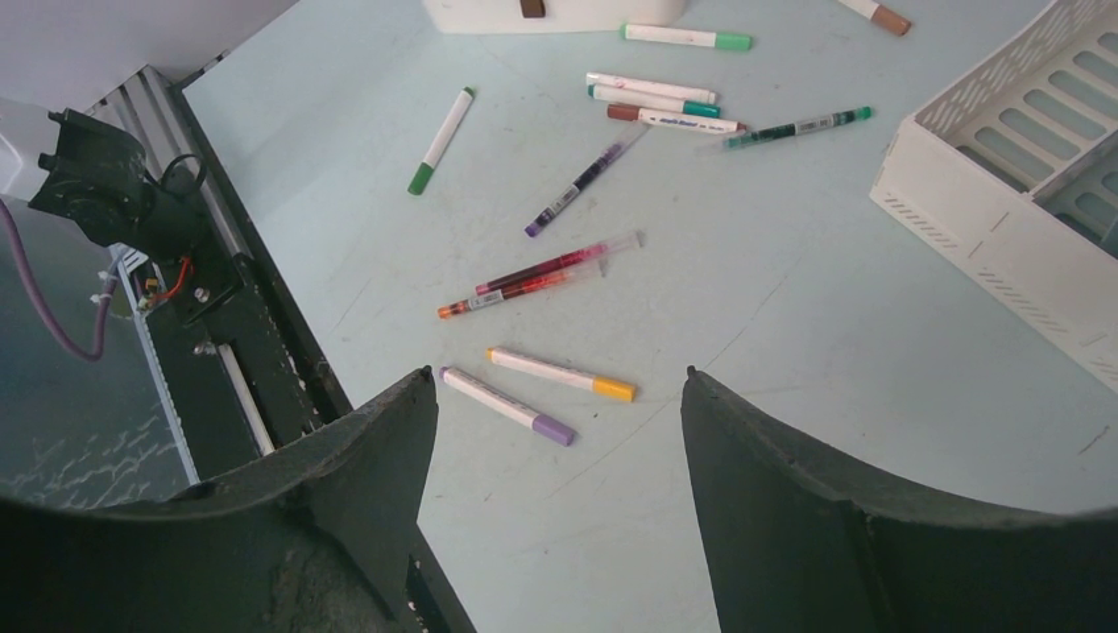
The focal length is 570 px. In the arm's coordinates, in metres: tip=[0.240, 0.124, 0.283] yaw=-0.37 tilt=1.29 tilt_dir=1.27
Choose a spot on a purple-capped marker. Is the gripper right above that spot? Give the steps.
Purple-capped marker: at (541, 422)
Where the gripper would land: (654, 486)
Gap right in the picture ≈ -0.080 m
Gap up in the picture ≈ 0.047 m
Picture right, in the arm's axes = (cos(yaw), sin(yaw)) = (cos(-0.37), sin(-0.37)) = (0.932, -0.362)
Picture up, in the arm's axes = (-sin(yaw), cos(yaw)) = (0.362, 0.932)
Move = gap right × picture right + gap up × picture up = -0.080 × (0.932, -0.362) + 0.047 × (0.362, 0.932) = (-0.058, 0.073) m
Target = tip + move = (0.240, 0.124) + (-0.058, 0.073) = (0.182, 0.197) m
Length of the move = √((-0.058)² + 0.073²) = 0.093 m
Lined up (within 0.02 m)? 0.093 ≥ 0.02, so no
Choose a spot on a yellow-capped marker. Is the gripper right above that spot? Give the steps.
Yellow-capped marker: at (603, 385)
Where the gripper would land: (654, 486)
Gap right in the picture ≈ -0.032 m
Gap up in the picture ≈ 0.072 m
Picture right, in the arm's axes = (cos(yaw), sin(yaw)) = (cos(-0.37), sin(-0.37)) = (0.932, -0.362)
Picture up, in the arm's axes = (-sin(yaw), cos(yaw)) = (0.362, 0.932)
Move = gap right × picture right + gap up × picture up = -0.032 × (0.932, -0.362) + 0.072 × (0.362, 0.932) = (-0.004, 0.079) m
Target = tip + move = (0.240, 0.124) + (-0.004, 0.079) = (0.236, 0.203) m
Length of the move = √((-0.004)² + 0.079²) = 0.079 m
Lined up (within 0.02 m)? 0.079 ≥ 0.02, so no
